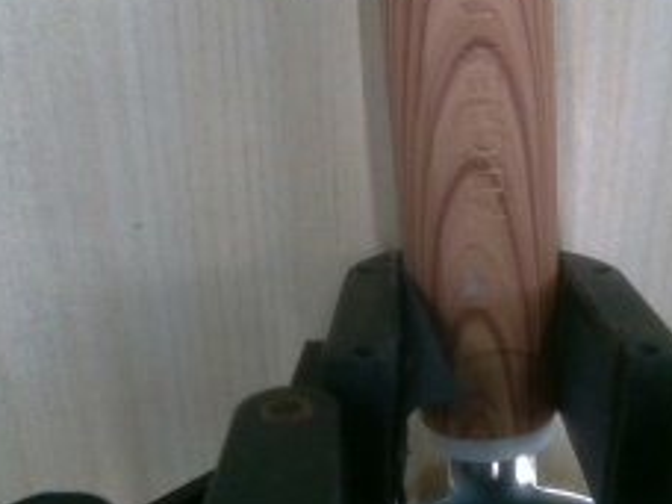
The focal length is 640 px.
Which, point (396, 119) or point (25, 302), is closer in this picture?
point (396, 119)

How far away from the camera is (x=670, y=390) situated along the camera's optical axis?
6.4 cm

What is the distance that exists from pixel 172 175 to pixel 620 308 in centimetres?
7.0

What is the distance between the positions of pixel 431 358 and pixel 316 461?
1.08 inches

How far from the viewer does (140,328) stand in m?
0.112

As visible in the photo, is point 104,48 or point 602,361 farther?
point 104,48

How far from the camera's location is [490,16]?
2.80 inches

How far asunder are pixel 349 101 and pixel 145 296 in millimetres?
46

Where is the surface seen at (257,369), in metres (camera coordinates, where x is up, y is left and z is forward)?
(-0.020, 0.013, 0.113)

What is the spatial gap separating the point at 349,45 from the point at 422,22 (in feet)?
0.089

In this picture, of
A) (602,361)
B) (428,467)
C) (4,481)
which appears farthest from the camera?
(4,481)

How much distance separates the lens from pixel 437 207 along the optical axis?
0.259 ft

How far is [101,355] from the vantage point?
0.114 metres

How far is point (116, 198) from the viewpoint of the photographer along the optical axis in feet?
0.350

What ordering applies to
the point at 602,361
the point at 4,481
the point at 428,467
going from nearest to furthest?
the point at 602,361 < the point at 428,467 < the point at 4,481

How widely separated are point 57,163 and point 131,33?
23mm

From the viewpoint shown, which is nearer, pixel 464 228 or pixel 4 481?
pixel 464 228

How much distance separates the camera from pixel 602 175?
4.01 inches

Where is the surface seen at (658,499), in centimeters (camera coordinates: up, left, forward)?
(-2.8, -3.7, 6.8)

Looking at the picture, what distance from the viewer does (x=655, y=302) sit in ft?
0.350

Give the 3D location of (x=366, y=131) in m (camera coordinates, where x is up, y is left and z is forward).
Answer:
(0.019, -0.005, 0.102)

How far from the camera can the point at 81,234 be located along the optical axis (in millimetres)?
108

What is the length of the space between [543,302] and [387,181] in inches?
1.35
